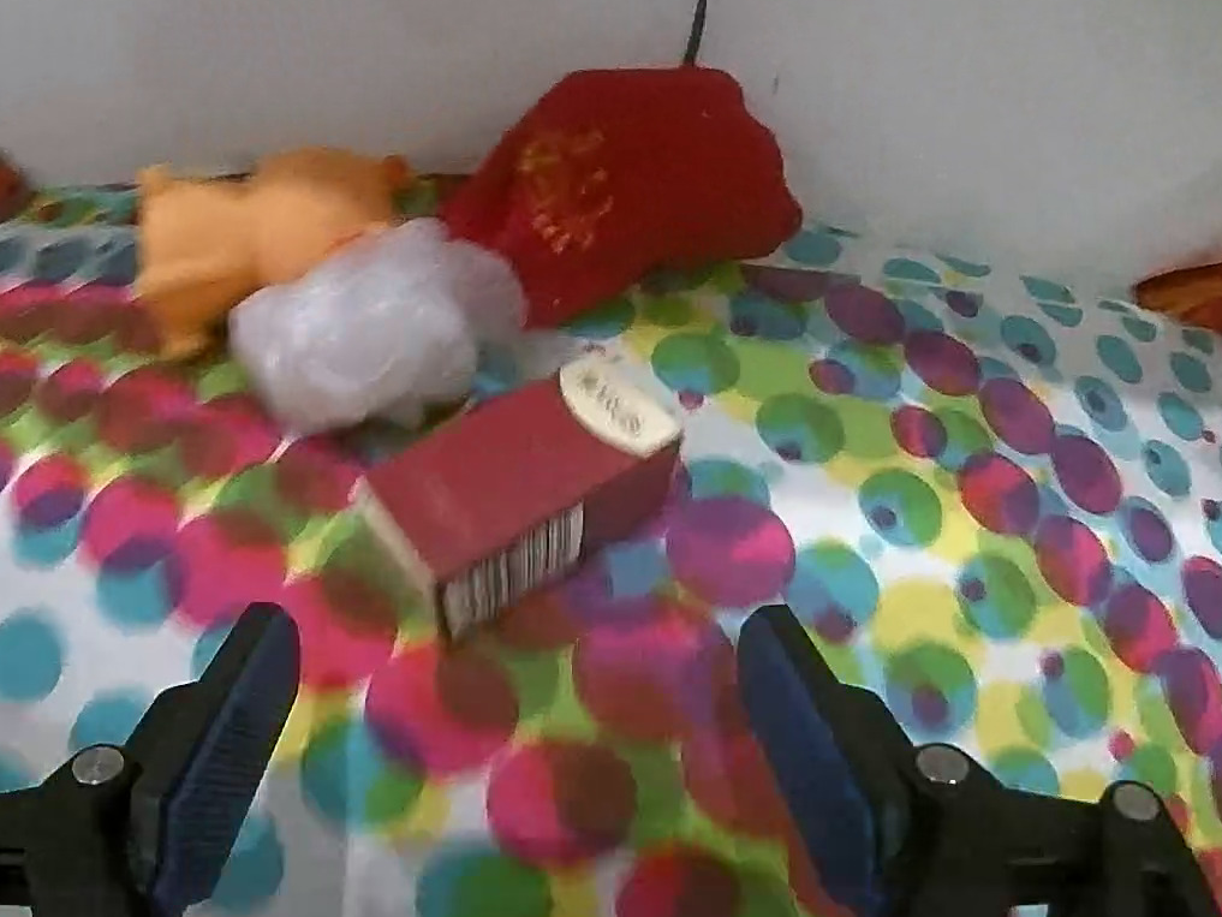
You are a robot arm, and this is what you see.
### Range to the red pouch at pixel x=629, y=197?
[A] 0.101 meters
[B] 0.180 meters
[B]

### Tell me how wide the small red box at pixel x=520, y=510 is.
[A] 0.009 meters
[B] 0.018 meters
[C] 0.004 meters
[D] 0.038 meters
[D]

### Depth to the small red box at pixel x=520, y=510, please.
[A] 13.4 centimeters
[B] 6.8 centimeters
[A]

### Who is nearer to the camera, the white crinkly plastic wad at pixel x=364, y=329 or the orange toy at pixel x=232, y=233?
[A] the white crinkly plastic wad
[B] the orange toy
[A]

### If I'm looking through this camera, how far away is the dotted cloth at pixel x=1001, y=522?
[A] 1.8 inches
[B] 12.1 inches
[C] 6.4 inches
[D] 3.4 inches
[C]

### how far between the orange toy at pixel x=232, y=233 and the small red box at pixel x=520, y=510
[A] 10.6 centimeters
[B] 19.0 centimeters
[A]

